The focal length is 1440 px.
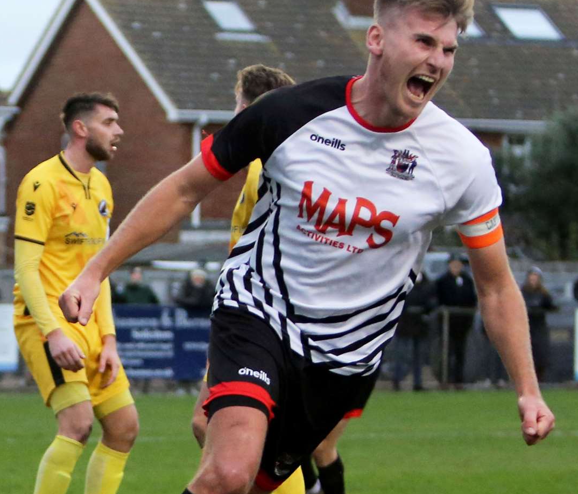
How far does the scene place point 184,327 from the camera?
20.6 m

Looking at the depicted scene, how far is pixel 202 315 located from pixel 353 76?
15.4 m

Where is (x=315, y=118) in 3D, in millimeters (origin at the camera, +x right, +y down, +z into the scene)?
(95, -465, 5214)

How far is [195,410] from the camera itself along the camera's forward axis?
7.11m

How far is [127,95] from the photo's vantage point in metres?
36.4

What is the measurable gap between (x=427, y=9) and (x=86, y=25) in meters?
33.5

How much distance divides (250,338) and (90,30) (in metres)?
33.4

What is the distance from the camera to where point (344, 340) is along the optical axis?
5228 millimetres

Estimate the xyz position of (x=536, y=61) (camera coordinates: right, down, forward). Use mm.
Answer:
(6970, -5207, 40324)

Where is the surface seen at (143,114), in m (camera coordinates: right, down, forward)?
(-3.63, -3.31, 35.95)

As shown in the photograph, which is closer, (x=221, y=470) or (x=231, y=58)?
(x=221, y=470)

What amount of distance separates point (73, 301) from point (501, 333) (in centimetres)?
156

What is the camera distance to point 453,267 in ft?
70.2

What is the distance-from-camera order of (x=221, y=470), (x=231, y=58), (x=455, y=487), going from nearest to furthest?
(x=221, y=470) → (x=455, y=487) → (x=231, y=58)

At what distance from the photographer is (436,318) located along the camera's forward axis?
21.7 meters

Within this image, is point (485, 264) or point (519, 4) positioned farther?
point (519, 4)

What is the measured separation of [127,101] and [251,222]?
3139cm

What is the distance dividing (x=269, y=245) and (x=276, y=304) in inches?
8.9

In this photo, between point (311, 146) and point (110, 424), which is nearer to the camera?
point (311, 146)

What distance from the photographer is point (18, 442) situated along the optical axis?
13724 mm

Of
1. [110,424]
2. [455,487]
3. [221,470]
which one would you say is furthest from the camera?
[455,487]

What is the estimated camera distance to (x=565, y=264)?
28633 millimetres

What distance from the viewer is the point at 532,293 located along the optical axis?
22170 mm
